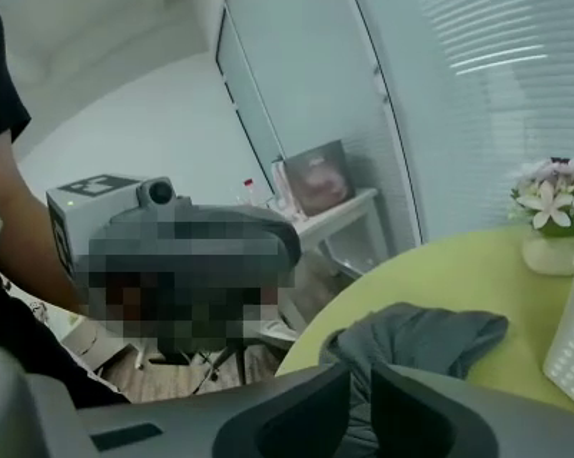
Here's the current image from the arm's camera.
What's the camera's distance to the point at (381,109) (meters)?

0.617

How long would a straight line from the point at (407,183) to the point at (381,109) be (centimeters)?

26.3

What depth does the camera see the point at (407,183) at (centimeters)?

65.6

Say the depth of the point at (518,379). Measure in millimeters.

117

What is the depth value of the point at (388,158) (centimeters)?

69.7

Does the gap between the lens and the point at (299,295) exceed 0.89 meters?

yes

